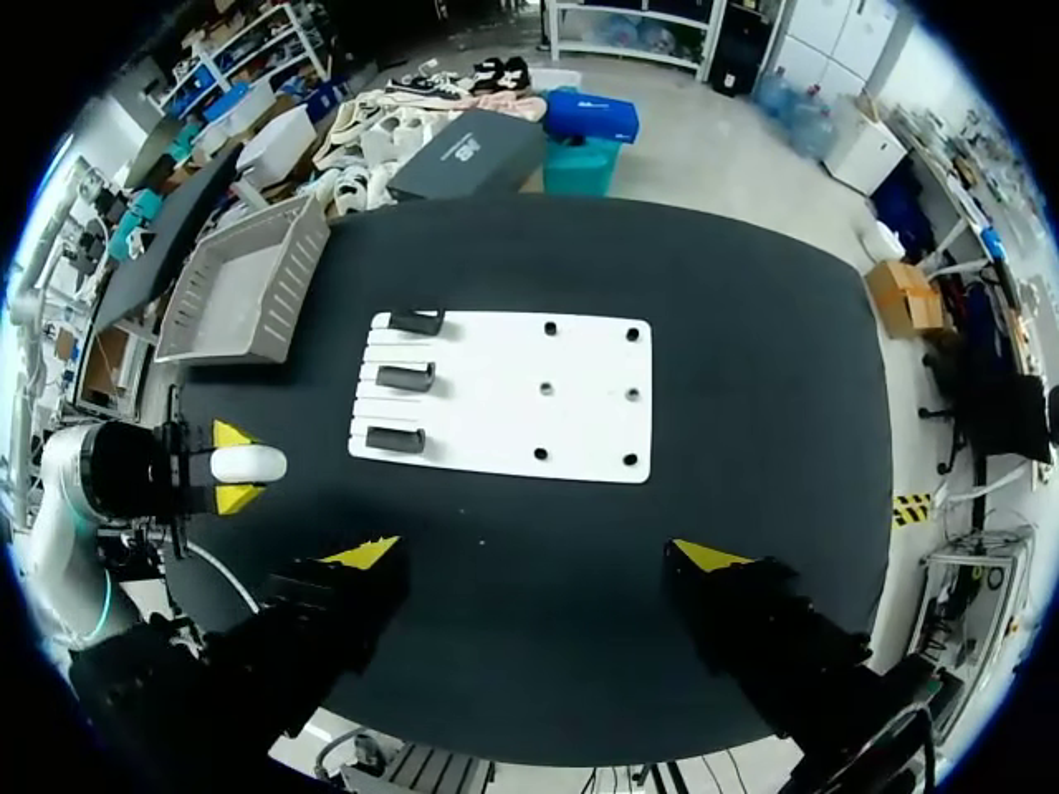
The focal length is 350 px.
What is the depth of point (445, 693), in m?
0.278
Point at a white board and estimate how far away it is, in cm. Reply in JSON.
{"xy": [523, 401], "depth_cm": 32.4}
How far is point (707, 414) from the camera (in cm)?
31.7
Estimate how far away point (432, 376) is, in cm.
29.9
